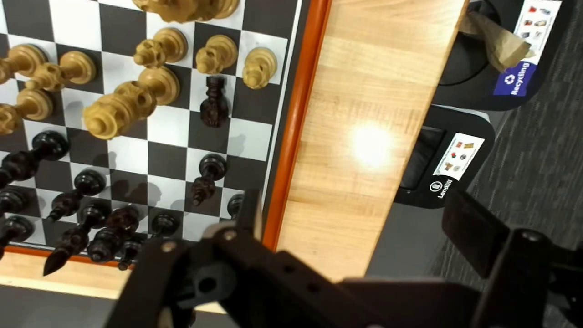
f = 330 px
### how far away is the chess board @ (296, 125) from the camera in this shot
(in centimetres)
32.3 centimetres

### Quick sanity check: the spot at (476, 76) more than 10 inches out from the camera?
Yes

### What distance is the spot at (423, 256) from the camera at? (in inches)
67.1 inches

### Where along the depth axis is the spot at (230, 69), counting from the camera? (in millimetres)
297 millimetres

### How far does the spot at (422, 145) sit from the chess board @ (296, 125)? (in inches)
25.7 inches

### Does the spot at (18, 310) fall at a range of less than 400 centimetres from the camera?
Yes

